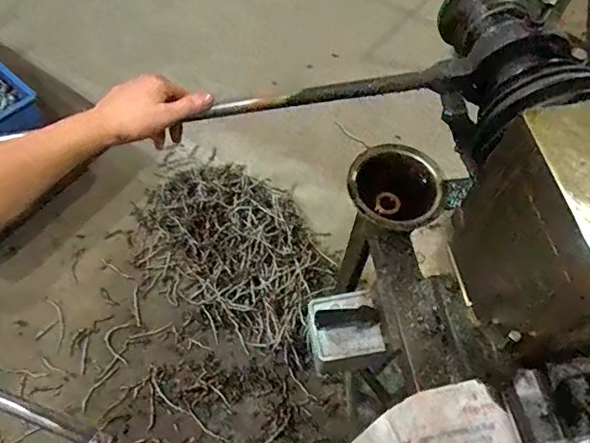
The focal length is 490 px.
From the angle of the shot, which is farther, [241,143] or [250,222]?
[241,143]

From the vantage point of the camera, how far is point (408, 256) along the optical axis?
2.268ft

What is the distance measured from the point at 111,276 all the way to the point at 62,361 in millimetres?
251

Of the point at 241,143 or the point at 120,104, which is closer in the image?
the point at 120,104

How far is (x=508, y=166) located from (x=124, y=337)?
1.143 meters

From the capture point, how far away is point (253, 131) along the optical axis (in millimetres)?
1603

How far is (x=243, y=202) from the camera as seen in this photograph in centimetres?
136.5

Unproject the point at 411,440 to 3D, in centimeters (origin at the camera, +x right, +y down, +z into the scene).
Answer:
(14.1, 26.5, 58.8)

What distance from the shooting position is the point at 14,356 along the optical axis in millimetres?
1269

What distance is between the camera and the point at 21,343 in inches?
50.79

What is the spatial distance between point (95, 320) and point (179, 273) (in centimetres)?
25.1

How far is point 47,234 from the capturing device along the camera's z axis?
59.56 inches

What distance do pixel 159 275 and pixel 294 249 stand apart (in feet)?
1.288

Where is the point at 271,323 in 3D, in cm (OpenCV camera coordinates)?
(-6.2, 27.2, 130.1)

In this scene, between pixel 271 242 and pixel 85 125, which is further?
pixel 271 242

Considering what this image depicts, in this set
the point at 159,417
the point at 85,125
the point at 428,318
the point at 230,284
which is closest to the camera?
the point at 85,125

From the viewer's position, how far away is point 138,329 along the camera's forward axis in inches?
52.00

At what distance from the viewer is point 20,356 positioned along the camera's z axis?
127.5cm

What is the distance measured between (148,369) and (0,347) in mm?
393

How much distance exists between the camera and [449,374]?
59.6 cm

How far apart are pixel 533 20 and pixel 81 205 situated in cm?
142.7

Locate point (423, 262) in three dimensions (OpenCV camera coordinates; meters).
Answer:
(0.182, 0.057, 0.690)

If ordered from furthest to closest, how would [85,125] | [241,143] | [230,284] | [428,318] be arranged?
[241,143] > [230,284] > [428,318] > [85,125]
